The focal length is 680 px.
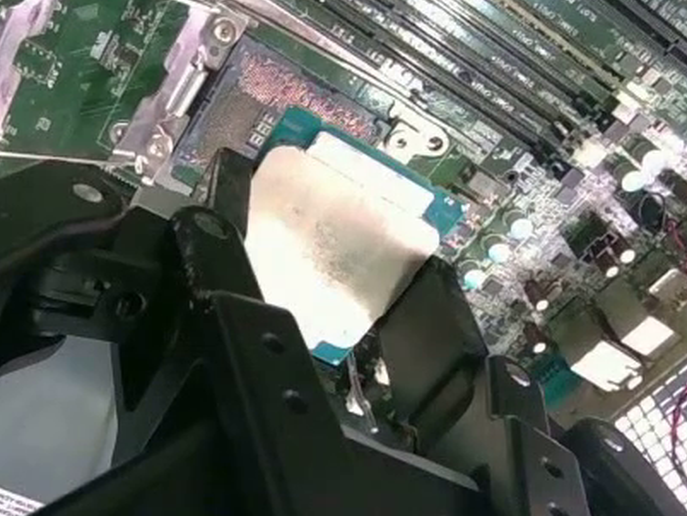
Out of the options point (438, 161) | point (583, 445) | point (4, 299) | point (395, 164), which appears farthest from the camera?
point (438, 161)

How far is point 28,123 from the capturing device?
0.752ft

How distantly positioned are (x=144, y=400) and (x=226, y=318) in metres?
0.02

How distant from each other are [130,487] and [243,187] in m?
0.07

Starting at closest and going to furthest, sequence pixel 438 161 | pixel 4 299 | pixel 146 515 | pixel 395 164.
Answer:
1. pixel 146 515
2. pixel 4 299
3. pixel 395 164
4. pixel 438 161

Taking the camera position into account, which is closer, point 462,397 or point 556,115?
point 462,397

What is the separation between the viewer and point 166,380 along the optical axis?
0.09 meters

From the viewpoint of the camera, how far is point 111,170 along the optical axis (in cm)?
24.0

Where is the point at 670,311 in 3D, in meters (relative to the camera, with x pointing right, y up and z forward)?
(0.123, -0.021, 0.266)

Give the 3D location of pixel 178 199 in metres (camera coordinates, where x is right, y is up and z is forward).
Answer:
(-0.061, 0.022, 0.247)

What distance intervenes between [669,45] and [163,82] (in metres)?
0.16

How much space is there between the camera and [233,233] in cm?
11.3

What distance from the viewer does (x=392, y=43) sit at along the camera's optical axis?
223mm

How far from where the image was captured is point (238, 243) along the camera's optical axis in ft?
0.36

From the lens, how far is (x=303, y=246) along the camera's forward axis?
0.15 m

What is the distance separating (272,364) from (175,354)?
19 mm

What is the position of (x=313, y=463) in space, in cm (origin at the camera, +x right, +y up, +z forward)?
(-0.3, -2.1, 7.0)

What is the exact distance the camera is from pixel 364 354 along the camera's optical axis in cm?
28.4

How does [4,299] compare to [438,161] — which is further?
[438,161]

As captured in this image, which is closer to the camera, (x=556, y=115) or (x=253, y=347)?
(x=253, y=347)

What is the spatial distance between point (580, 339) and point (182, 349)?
213 mm

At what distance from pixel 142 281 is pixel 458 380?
6.0cm

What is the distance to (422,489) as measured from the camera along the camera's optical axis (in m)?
0.09
